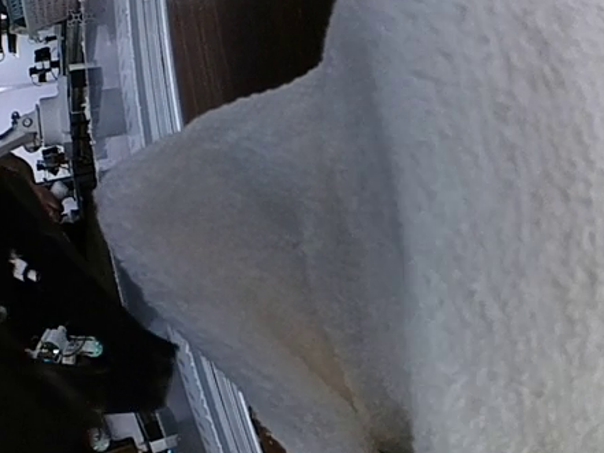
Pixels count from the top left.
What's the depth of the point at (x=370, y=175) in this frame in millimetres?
69 mm
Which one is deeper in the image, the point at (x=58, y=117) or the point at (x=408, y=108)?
the point at (x=58, y=117)
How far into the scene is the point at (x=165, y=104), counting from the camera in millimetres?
208 mm
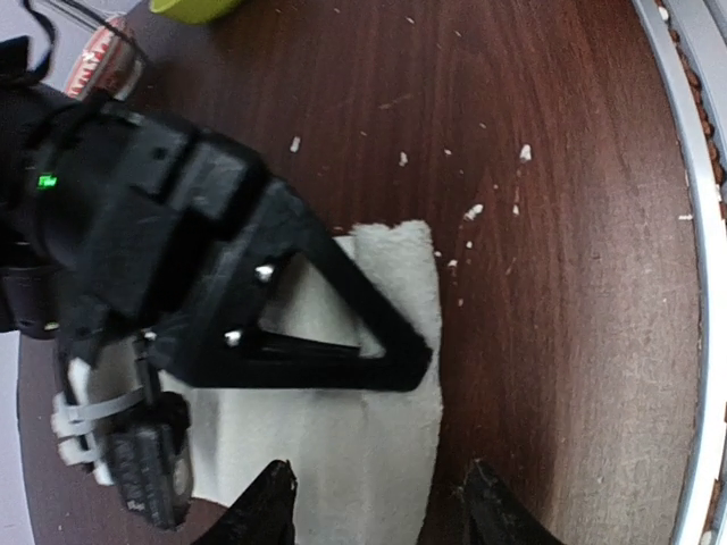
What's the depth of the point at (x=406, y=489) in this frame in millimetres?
136 mm
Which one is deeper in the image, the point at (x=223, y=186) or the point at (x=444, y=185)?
the point at (x=444, y=185)
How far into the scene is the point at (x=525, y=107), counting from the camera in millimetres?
142 mm
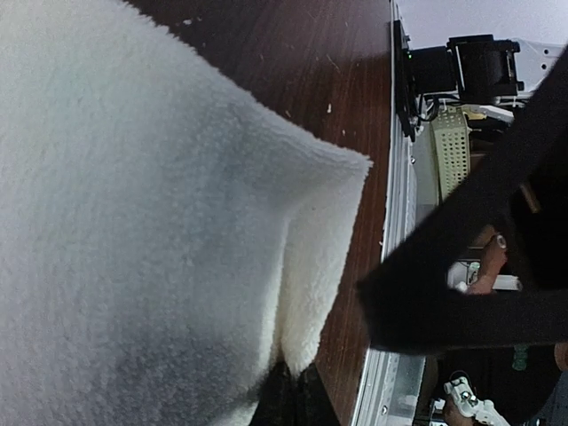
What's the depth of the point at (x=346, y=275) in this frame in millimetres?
163 mm
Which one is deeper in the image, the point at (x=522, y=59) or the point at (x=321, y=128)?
the point at (x=522, y=59)
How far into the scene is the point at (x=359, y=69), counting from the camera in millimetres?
197 mm
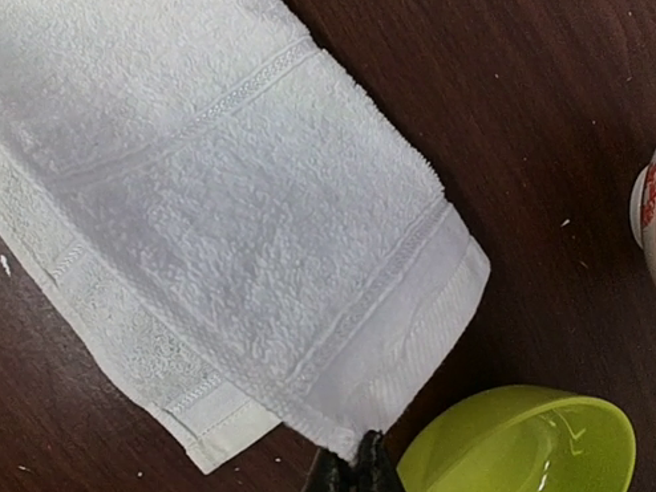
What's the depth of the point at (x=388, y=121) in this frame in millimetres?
160 mm
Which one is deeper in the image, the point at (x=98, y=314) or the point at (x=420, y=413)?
the point at (x=420, y=413)
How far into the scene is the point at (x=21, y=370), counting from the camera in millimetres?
150 mm
